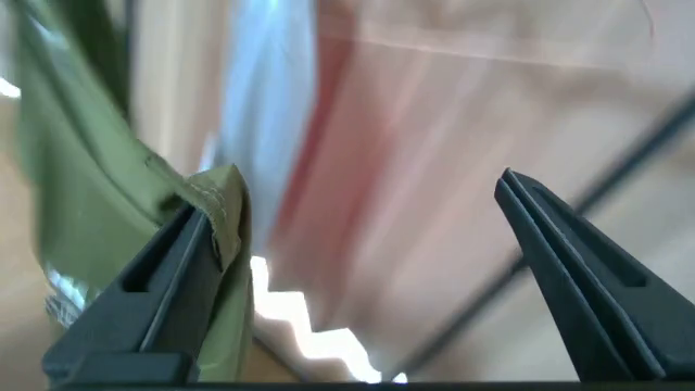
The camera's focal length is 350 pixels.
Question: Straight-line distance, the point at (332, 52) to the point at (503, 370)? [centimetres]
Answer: Best guess: 74 cm.

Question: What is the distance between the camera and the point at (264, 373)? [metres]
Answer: 0.91 m, roughly.

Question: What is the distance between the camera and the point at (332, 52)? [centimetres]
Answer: Approximately 62 cm.

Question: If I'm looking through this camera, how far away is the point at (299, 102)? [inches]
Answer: It's roughly 17 in from the lens.

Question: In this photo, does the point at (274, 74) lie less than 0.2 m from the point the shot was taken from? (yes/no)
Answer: no

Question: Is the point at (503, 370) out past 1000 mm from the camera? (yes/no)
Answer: no

